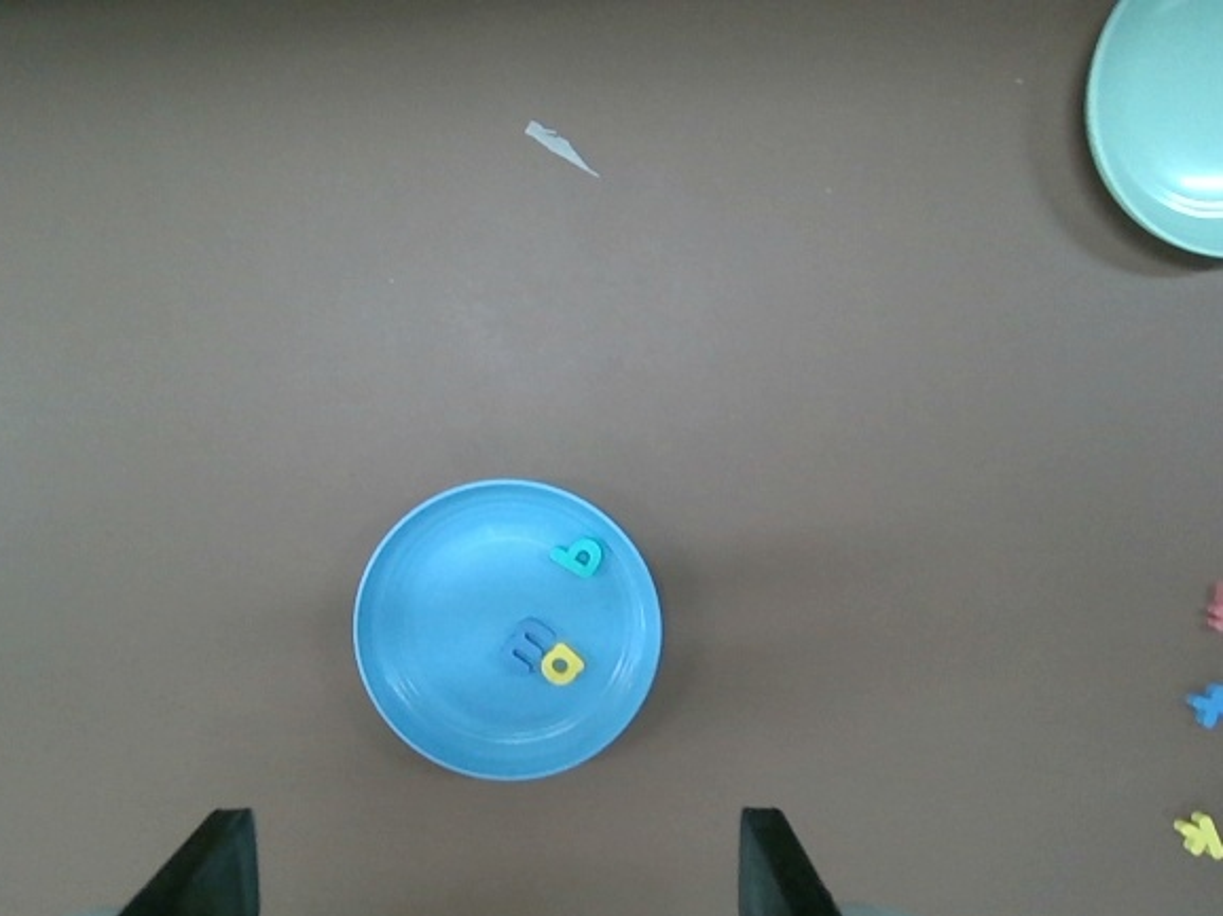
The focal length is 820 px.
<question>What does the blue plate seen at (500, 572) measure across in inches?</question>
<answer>7.7 inches.</answer>
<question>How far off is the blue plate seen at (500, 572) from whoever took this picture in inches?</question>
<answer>21.3 inches.</answer>
